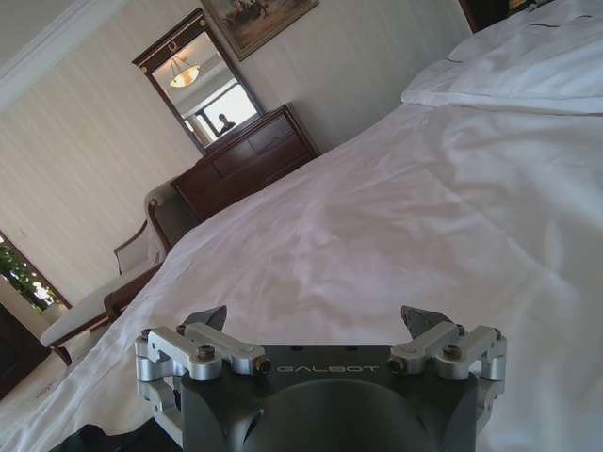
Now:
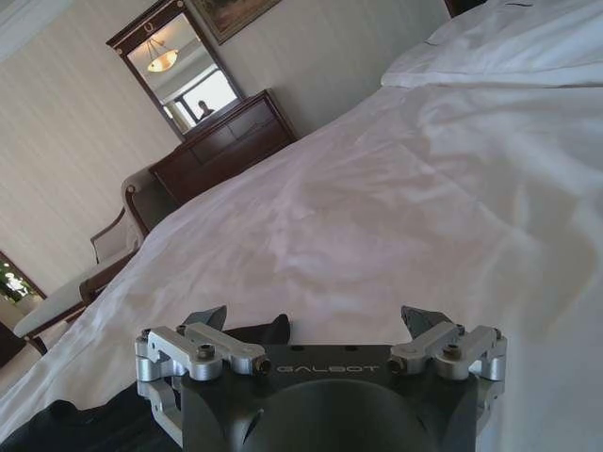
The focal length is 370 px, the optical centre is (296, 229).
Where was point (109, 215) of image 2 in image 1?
[132, 228]
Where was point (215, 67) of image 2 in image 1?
[235, 81]
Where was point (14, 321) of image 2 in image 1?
[40, 329]
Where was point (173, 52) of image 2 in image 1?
[195, 68]
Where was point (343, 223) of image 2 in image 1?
[367, 251]
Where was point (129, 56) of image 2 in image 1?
[153, 73]
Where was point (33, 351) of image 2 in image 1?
[58, 360]
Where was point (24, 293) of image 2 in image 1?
[51, 302]
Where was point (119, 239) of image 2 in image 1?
[141, 251]
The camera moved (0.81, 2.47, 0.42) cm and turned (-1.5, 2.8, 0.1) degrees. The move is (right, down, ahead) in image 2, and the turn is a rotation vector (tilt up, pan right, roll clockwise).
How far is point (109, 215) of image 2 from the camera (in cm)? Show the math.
Same point in image 1: (132, 228)
Lens distortion: small
With the camera's turn undone = (132, 228) rotated by (1.5, -2.8, -0.1) degrees = (110, 218)
Shift in y = 218 - 215 = 3 px, too small to triangulate
Depth ~ 365.9 cm
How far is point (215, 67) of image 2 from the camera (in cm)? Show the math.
Same point in image 1: (235, 81)
Lens distortion: small
With the camera's turn undone = (235, 81) rotated by (1.5, -2.8, -0.1) degrees = (215, 68)
Shift in y = 68 - 67 = 1 px, too small to triangulate
Depth ~ 312.3 cm
